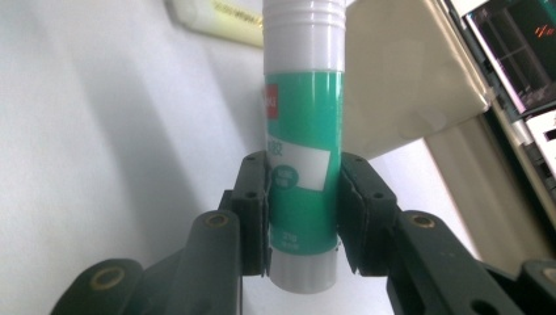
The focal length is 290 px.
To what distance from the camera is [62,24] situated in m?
0.120

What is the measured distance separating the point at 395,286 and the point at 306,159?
0.040 meters

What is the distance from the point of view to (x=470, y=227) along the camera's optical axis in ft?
4.413

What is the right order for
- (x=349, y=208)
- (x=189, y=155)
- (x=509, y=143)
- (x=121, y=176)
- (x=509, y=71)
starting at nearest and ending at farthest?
(x=349, y=208) → (x=121, y=176) → (x=189, y=155) → (x=509, y=143) → (x=509, y=71)

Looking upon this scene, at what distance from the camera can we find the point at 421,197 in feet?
1.107

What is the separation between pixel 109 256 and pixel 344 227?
0.270 ft

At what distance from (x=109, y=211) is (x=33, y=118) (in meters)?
0.042

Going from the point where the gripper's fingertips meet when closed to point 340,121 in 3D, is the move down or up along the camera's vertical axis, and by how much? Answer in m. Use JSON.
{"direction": "up", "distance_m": 0.017}

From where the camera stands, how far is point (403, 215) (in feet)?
0.233

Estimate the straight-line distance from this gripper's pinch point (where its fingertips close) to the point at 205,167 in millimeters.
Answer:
54

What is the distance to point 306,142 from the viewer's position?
0.083 meters

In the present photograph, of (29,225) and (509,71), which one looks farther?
(509,71)

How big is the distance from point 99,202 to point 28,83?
51 millimetres

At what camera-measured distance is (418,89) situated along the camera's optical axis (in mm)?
130

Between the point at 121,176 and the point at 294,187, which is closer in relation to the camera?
the point at 294,187

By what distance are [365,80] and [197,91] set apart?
0.090 metres

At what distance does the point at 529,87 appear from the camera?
134.8 cm

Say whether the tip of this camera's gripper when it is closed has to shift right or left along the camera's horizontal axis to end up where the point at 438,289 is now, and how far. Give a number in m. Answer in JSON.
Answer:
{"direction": "right", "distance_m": 0.019}

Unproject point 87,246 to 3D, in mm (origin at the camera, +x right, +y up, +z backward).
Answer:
(-65, -31, -97)

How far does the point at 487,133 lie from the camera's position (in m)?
1.257

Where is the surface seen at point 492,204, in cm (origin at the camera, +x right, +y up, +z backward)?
(96.7, -21.2, -127.3)

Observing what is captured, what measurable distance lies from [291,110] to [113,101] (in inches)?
3.38

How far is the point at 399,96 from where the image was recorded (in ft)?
0.445

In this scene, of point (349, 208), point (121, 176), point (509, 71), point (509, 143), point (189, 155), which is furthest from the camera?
point (509, 71)

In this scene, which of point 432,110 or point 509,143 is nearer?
point 432,110

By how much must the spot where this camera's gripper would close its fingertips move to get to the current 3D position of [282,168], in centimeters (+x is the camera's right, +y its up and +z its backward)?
(-0.7, 0.3, 2.6)

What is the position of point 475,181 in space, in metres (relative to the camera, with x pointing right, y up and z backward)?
(0.914, -0.114, -1.308)
